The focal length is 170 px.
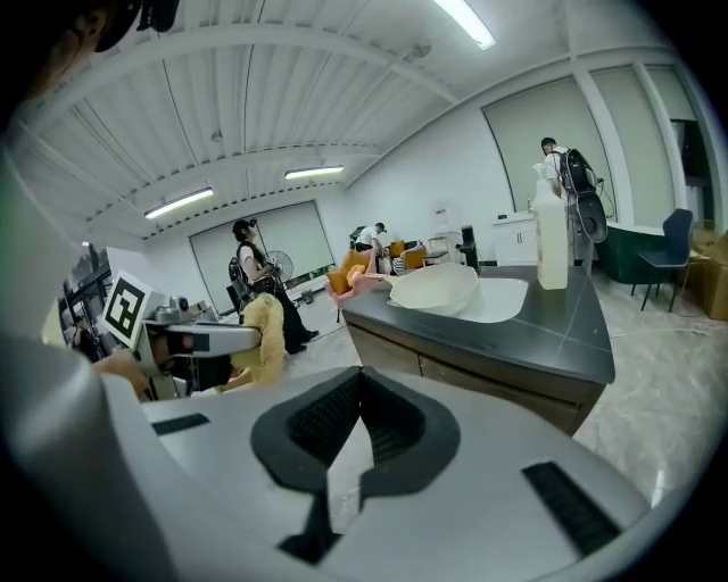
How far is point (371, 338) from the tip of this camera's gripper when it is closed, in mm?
532

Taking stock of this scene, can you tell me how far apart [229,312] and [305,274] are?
91.45 inches

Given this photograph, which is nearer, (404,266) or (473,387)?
(473,387)

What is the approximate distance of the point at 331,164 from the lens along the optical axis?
141.68 inches

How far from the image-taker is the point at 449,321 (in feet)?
1.289

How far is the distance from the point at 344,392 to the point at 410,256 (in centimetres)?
369.4

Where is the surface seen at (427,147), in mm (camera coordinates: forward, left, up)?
(2702, -1252, 2690)

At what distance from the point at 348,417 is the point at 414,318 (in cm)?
41.0

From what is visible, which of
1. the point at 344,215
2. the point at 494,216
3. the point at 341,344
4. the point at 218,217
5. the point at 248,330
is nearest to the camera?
the point at 248,330

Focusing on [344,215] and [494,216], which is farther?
[344,215]

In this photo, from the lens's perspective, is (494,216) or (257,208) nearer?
(494,216)

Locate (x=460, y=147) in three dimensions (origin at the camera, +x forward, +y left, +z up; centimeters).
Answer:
(225.2, -167.9, 238.2)

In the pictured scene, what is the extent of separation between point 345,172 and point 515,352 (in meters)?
5.297

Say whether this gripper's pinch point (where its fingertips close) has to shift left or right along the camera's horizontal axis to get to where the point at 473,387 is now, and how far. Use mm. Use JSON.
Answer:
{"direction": "right", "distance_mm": 247}

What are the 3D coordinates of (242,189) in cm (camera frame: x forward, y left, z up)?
(312.3, 273.0, 216.9)

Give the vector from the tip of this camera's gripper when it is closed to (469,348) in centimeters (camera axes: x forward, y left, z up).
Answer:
(18.6, -21.5, -7.2)

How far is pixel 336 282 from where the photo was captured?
7.723 ft

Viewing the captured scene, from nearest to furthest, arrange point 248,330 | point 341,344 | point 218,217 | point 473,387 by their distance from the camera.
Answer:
point 248,330
point 473,387
point 341,344
point 218,217

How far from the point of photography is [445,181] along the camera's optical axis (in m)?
2.739

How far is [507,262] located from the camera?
2018 millimetres

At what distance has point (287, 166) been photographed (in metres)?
3.005

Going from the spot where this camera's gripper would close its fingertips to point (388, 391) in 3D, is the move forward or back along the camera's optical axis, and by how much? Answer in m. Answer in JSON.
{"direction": "back", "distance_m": 0.031}

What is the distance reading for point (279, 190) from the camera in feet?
13.266

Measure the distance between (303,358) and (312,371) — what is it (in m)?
0.312

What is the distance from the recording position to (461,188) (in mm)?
2562

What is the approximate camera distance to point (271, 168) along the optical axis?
284.8 cm

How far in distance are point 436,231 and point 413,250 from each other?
24.82 inches
